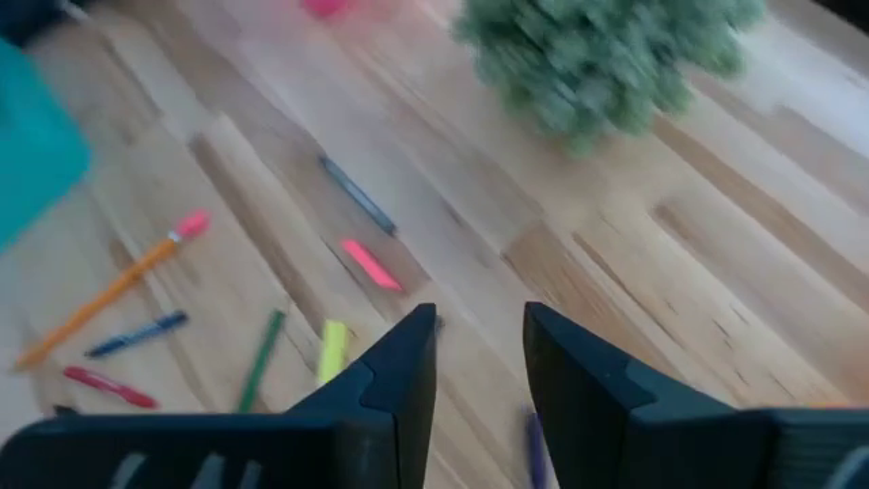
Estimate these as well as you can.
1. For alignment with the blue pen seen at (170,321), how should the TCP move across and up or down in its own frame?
Left: 217 millimetres / down: 113 millimetres
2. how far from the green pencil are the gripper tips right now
261 millimetres
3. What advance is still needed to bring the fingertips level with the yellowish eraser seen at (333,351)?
150 millimetres
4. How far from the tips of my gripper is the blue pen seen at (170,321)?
311 millimetres
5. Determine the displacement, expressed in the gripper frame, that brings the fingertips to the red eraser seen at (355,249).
Left: 71 millimetres / down: 52 millimetres / forward: 183 millimetres
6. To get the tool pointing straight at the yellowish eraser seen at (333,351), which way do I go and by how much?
Left: 83 millimetres / down: 111 millimetres
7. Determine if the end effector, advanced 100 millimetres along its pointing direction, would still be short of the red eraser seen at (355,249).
Yes
